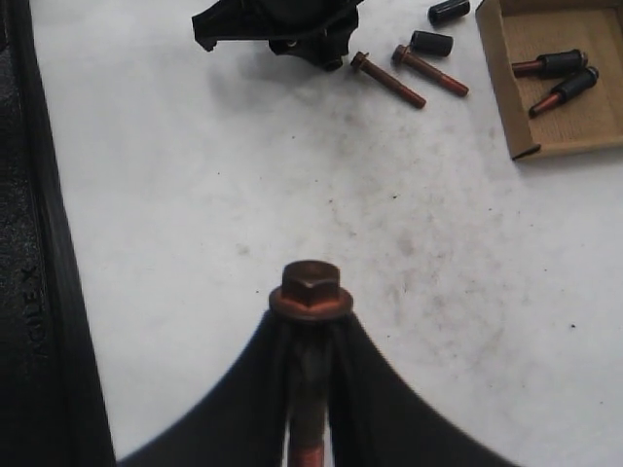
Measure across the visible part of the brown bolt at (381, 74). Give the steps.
True size ≈ 7.2 cm
Opposite edges: (354, 57), (426, 101)
Size in the image = √((426 - 354)² + (101 - 57)²) = 84 px
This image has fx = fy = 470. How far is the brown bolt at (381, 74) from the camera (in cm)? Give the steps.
Depth = focal length × true size / size in the image = 470 × 7.2 / 84 = 40.3 cm
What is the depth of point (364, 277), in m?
0.38
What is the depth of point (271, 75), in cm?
40.6
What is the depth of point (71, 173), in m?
0.37
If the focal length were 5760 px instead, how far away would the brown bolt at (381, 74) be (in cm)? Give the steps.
Depth = focal length × true size / size in the image = 5760 × 7.2 / 84 = 493.7 cm
